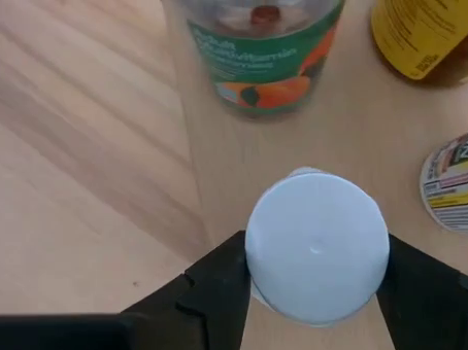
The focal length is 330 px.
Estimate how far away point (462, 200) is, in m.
0.14
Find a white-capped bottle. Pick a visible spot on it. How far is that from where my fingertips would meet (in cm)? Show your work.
Where the fingertips would meet: at (314, 244), depth ≈ 10.9 cm
White-capped bottle: at (315, 246), depth ≈ 8.9 cm
Ahead = object depth − fingertip depth = 8.9 − 10.9 = -2.0 cm
Right of the fingertips ≈ -0.2 cm
Down from the fingertips ≈ -0.3 cm
Straight-line distance = √(ahead² + right² + down²) = √((-2.0)² + (-0.2)² + (-0.3)²) = 2.0 cm
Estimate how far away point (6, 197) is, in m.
0.21
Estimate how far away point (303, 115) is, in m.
0.18
